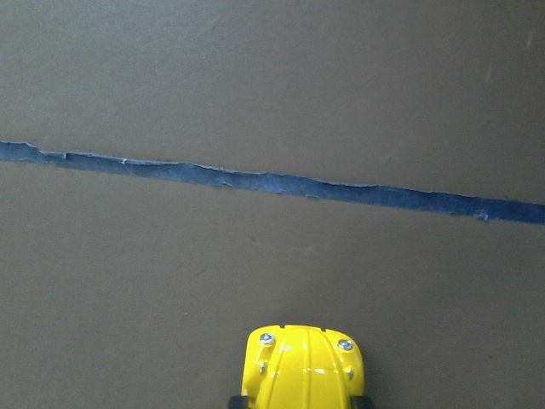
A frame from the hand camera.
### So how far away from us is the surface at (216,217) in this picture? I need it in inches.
7.2 in

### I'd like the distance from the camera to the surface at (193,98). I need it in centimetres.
19.1 cm

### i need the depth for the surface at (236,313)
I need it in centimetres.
17.7 cm

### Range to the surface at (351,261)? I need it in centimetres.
18.5 cm

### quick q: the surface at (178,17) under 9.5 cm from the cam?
no

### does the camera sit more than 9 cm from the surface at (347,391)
yes

